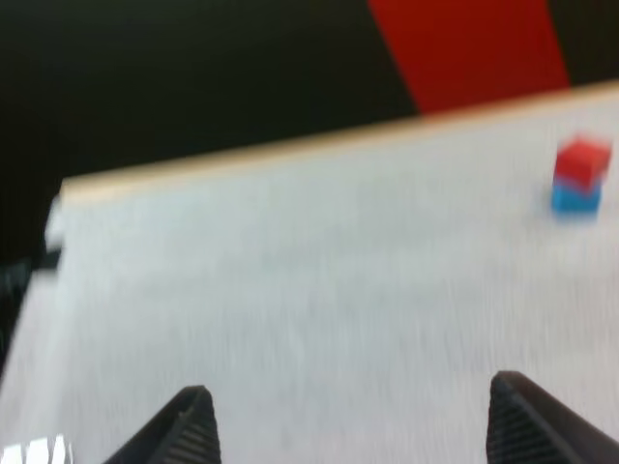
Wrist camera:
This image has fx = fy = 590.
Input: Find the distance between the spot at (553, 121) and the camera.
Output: Depth: 84.6 centimetres.
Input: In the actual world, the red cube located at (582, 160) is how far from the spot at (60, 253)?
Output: About 58.2 centimetres apart.
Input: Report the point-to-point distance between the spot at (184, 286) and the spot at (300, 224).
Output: They're about 15.7 centimetres apart.
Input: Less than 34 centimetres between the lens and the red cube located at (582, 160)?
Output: no
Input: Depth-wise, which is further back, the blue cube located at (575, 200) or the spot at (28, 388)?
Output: The blue cube located at (575, 200) is more distant.
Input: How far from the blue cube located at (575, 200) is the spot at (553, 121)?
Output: About 27.1 centimetres.
